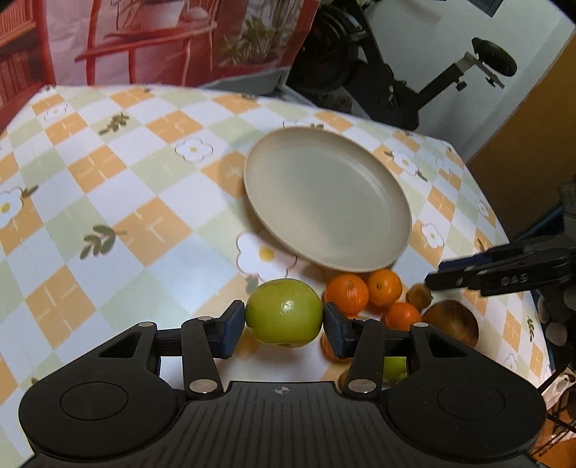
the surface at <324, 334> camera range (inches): 8
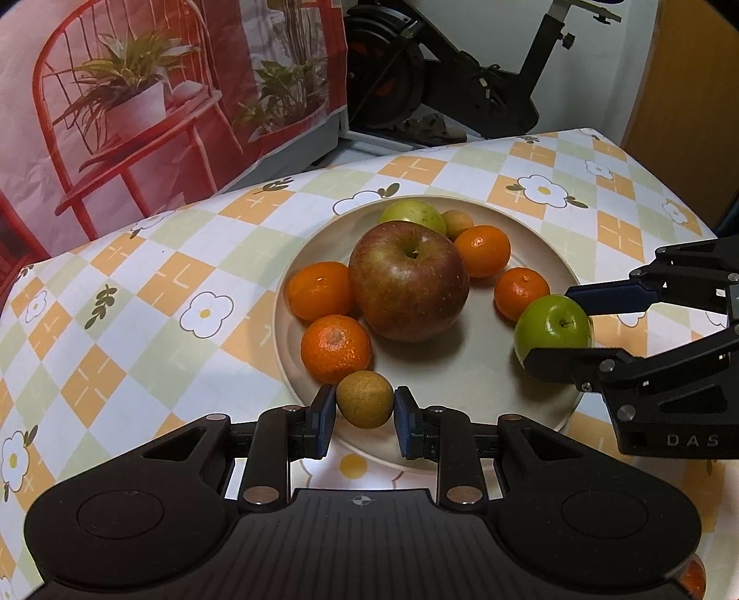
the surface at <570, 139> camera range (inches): 15
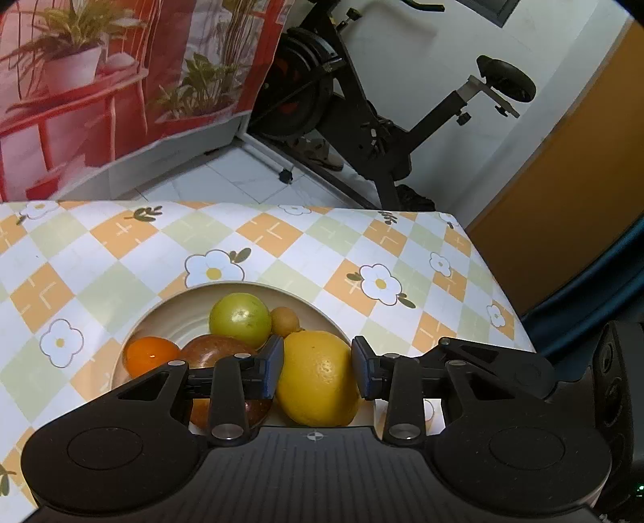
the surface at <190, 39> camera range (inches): 22
